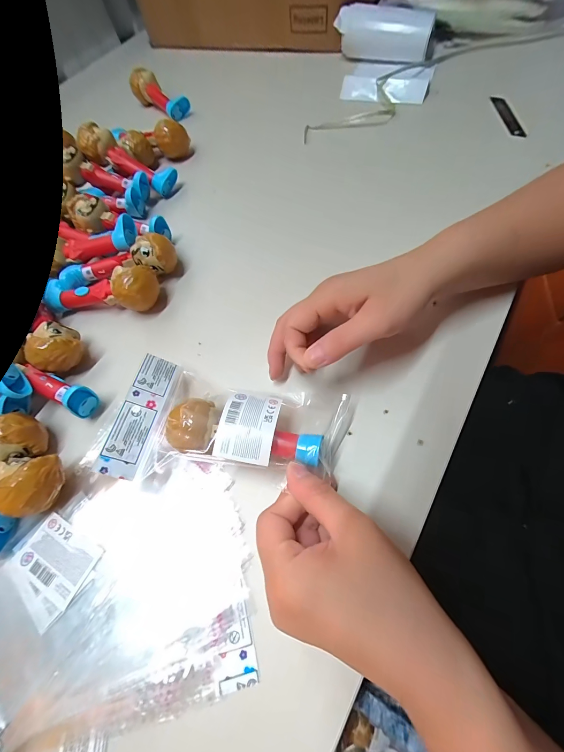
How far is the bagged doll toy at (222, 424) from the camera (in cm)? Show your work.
Opposite edges: (114, 417), (335, 462)
Actual size ≈ 18.1 cm
Apparent size = √((335 − 114)² + (462 − 417)²) = 226 px
Focal length ≈ 300 px
Distance from the camera = focal length × actual size ÷ apparent size = 300 × 18.1 ÷ 226 = 24.0 cm
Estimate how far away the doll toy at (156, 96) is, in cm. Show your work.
Opposite edges: (130, 75), (187, 117)
Actual size ≈ 11.8 cm
Apparent size = √((187 − 130)² + (117 − 75)²) = 71 px
Distance from the camera = focal length × actual size ÷ apparent size = 300 × 11.8 ÷ 71 = 49.9 cm
